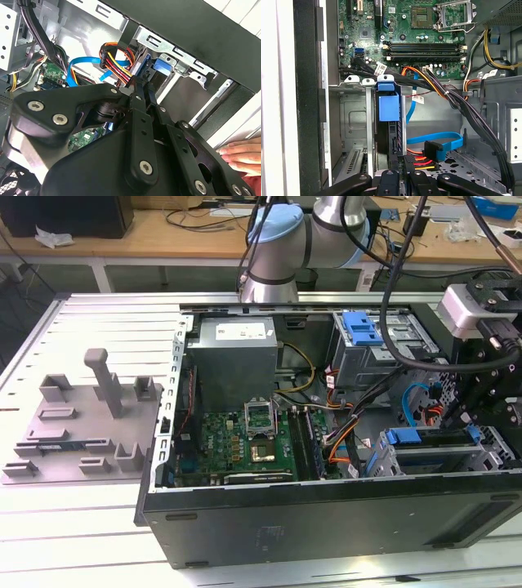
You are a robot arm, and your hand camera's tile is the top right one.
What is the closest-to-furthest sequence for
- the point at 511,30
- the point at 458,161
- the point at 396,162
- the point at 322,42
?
the point at 322,42, the point at 396,162, the point at 458,161, the point at 511,30

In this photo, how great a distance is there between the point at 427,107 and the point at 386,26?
0.584 ft

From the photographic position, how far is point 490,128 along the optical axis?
0.220m

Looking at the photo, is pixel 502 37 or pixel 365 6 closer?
pixel 365 6

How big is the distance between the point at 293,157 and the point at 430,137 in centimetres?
26.9

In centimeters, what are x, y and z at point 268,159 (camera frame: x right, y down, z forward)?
(-23.7, 11.5, 31.0)

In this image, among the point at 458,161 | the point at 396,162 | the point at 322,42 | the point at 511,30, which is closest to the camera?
the point at 322,42

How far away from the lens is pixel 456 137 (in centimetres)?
19.6

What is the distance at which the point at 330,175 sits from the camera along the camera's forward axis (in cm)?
15.5

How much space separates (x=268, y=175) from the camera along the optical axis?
311 mm

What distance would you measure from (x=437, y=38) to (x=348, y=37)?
6.76 inches

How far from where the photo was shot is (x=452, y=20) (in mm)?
318

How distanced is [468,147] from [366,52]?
27.5 centimetres

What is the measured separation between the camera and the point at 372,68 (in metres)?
0.244

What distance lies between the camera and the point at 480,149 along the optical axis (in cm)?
28.5

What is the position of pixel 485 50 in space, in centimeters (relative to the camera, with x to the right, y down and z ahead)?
(17.9, -9.4, 30.2)

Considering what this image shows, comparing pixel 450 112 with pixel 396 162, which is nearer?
pixel 396 162

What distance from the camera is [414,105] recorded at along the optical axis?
0.866ft

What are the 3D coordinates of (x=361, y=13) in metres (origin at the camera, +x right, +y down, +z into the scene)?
(-0.054, -0.161, 0.298)

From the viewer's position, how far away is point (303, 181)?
14.6 cm

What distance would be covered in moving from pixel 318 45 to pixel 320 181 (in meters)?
0.126

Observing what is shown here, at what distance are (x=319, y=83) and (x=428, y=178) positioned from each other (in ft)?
0.399

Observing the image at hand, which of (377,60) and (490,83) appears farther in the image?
(377,60)
